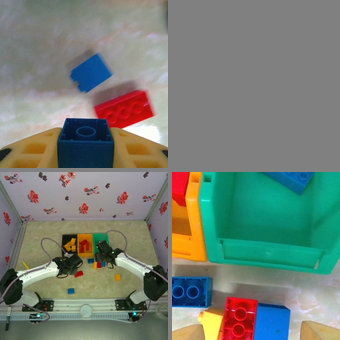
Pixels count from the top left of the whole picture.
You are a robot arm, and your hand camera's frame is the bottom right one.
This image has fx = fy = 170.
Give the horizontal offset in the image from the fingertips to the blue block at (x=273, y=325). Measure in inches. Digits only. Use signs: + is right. 0.8
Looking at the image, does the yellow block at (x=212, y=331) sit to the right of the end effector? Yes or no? no
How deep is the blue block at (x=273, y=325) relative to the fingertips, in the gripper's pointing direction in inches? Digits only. 2.0
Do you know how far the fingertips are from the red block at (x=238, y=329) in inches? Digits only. 3.3
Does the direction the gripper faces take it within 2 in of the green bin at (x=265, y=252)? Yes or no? yes
